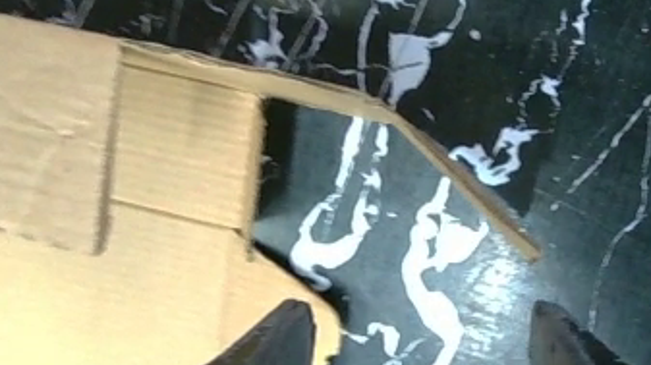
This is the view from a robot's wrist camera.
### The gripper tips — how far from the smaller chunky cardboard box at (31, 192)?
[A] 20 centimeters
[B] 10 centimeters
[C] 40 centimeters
[B] 10 centimeters

